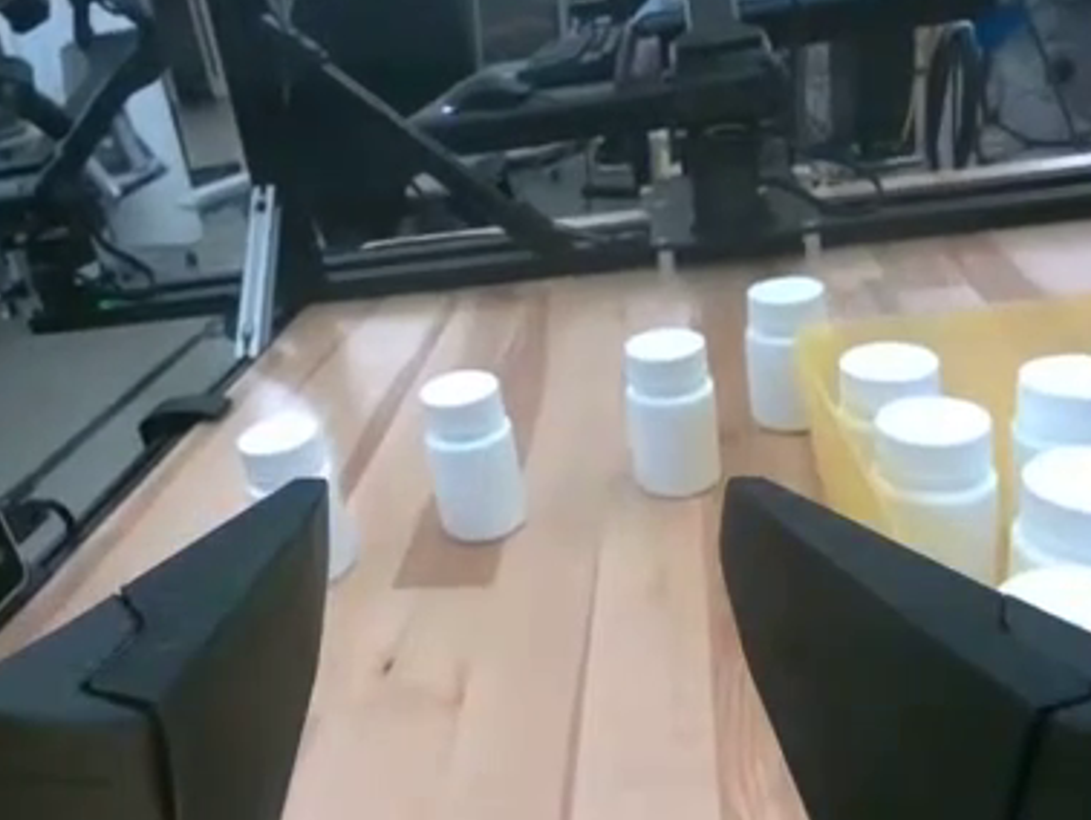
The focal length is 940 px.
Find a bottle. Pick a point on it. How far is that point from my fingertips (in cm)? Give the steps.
Where the fingertips would meet: pixel (531, 512), depth ≈ 10.9 cm
Bottle: pixel (662, 356), depth ≈ 41.0 cm
Forward = object depth − fingertip depth = 41.0 − 10.9 = 30.1 cm
Right of the fingertips ≈ 8.6 cm
Down from the fingertips ≈ -1.7 cm
Total distance = √(forward² + right² + down²) = √(30.1² + 8.6² + (-1.7)²) = 31.4 cm
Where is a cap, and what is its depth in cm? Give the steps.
Pixel: (278, 446)
Edges: (244, 464), (321, 439)
Apparent size = √((321 − 244)² + (464 − 439)²) = 81 px
Real size ≈ 3.4 cm
Depth = focal length × real size / apparent size = 940 × 3.4 / 81 = 39.5 cm
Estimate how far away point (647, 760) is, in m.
0.30
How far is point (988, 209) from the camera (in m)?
0.68
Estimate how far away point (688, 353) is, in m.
0.41
